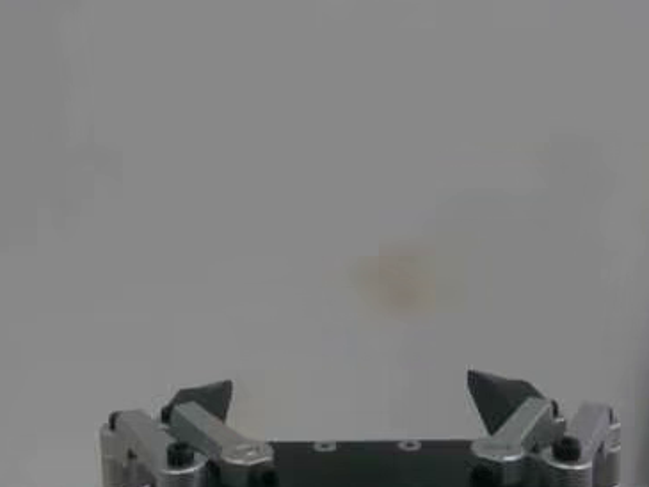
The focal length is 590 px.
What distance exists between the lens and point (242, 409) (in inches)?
24.35

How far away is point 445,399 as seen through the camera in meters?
0.643

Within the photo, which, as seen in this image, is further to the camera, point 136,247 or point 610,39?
point 610,39

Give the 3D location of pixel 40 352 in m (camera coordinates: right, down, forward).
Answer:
(-0.293, 0.113, 0.600)

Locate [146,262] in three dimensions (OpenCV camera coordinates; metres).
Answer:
(-0.187, 0.020, 0.616)

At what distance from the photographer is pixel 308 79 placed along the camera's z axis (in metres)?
0.643

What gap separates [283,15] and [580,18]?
348 mm

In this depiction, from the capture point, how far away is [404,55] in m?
0.657

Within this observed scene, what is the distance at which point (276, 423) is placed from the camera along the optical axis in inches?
24.48

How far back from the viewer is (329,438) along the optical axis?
628mm

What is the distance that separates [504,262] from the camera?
2.160 ft

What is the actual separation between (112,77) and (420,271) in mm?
390

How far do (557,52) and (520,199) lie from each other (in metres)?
0.180

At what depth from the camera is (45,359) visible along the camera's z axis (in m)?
0.600

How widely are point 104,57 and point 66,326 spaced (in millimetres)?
285

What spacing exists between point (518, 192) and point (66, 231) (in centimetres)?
49.4

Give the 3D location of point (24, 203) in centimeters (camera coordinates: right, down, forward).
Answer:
(-31.3, -4.1, 60.9)

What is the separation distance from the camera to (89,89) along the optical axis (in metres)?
0.620

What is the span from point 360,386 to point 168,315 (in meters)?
0.219
